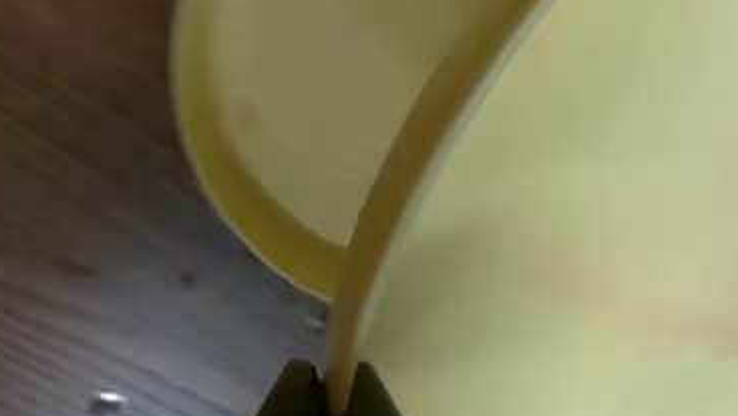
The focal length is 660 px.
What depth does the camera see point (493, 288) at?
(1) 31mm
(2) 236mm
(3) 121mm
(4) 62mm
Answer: (3)
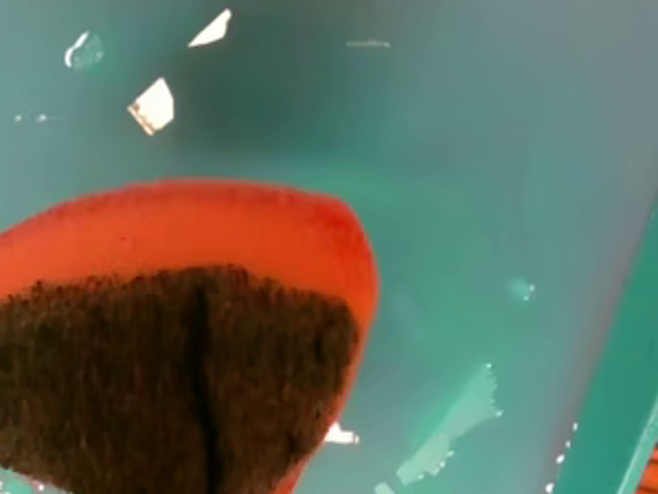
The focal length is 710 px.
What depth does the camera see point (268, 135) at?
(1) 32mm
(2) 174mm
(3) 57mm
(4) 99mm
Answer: (2)
